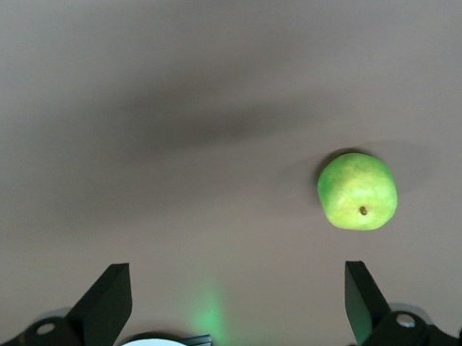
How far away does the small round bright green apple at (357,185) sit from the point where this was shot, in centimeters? 35.3 centimeters
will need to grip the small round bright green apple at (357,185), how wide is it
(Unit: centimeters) 7.8 centimeters
